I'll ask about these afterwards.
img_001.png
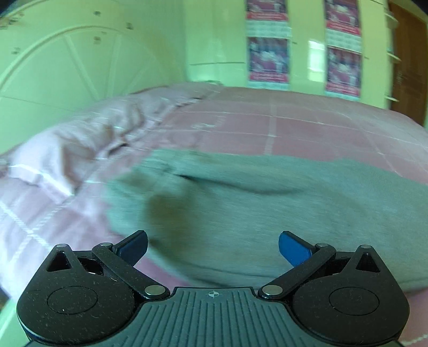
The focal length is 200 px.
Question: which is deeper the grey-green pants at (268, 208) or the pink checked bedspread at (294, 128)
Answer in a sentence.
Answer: Between the grey-green pants at (268, 208) and the pink checked bedspread at (294, 128), the greater distance from the camera belongs to the pink checked bedspread.

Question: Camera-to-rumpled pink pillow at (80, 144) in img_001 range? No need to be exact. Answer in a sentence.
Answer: The estimated depth of the rumpled pink pillow at (80, 144) in img_001 from the camera is 376 mm.

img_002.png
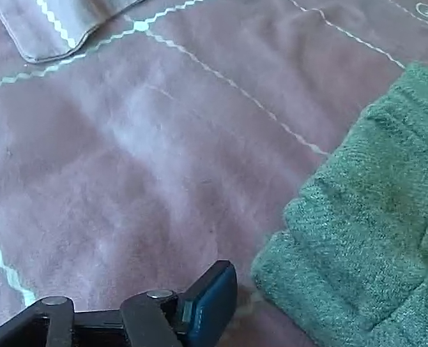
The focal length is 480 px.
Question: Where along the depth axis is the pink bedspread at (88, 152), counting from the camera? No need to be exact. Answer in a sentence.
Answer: Relative to the camera, the pink bedspread at (88, 152) sits at a depth of 192 mm.

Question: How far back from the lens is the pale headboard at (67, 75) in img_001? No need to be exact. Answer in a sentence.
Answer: The distance from the camera to the pale headboard at (67, 75) in img_001 is 571 mm.

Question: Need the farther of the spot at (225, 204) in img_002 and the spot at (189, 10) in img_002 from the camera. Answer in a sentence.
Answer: Of the pair the spot at (225, 204) in img_002 and the spot at (189, 10) in img_002, the one farther out is the spot at (189, 10) in img_002.

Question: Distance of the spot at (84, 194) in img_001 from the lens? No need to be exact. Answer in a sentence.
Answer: The image puts the spot at (84, 194) in img_001 at a depth of 286 mm.

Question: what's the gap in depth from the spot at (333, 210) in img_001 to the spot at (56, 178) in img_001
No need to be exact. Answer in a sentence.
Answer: The front-to-back separation from the spot at (333, 210) in img_001 back to the spot at (56, 178) in img_001 is 80 mm.

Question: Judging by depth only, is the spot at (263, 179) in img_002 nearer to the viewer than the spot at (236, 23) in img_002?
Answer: Yes

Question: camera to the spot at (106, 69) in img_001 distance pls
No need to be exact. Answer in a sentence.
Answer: The depth of the spot at (106, 69) in img_001 is 784 mm.

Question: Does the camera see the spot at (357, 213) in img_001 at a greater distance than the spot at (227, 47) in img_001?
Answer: No

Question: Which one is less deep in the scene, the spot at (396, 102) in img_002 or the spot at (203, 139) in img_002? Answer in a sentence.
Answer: Comparing the spot at (396, 102) in img_002 with the spot at (203, 139) in img_002, the nearer to the camera is the spot at (396, 102) in img_002.

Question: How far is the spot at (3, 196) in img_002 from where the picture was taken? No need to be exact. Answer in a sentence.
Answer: The spot at (3, 196) in img_002 is at a depth of 162 mm.

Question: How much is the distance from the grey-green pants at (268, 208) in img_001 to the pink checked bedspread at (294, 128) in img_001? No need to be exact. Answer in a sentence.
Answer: The distance separating the grey-green pants at (268, 208) in img_001 and the pink checked bedspread at (294, 128) in img_001 is roughly 385 mm.

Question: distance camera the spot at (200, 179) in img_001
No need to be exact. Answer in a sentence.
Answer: The spot at (200, 179) in img_001 has a depth from the camera of 239 mm.

